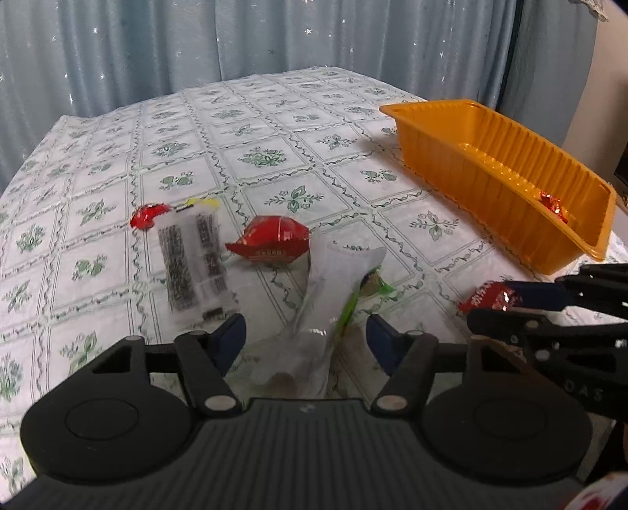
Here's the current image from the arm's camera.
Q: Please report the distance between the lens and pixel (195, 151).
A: approximately 33.3 cm
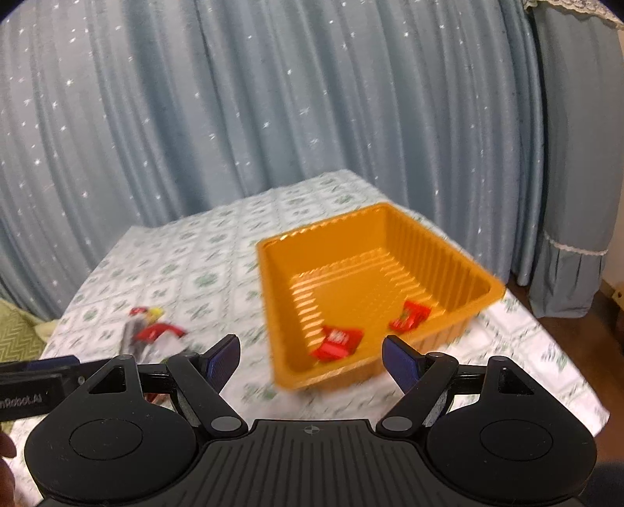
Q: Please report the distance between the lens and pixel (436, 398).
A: approximately 6.6 cm
